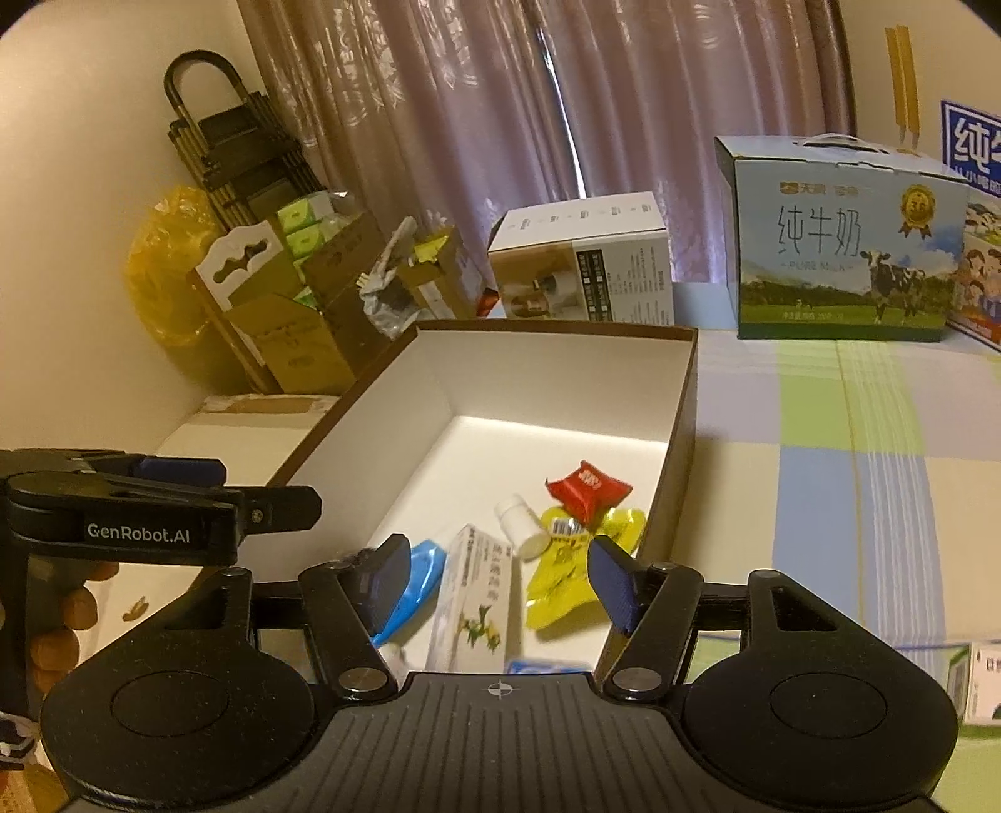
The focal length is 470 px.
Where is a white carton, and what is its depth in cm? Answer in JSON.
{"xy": [479, 601], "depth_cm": 26.4}
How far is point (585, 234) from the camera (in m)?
0.401
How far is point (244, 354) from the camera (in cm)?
112.2
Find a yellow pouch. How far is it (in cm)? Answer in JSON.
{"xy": [573, 566], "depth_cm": 28.6}
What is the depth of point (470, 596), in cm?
26.3
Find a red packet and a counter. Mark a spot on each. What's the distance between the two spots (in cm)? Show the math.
Red packet: at (585, 488), depth ≈ 32.0 cm
Counter: at (876, 451), depth ≈ 29.0 cm
Offset across the image ≈ 24.9 cm
Depth offset = 32.0 - 29.0 = 3.0 cm
Total distance = √(offset across the image² + depth offset²) = √(24.9² + 3.0²) = 25.1 cm
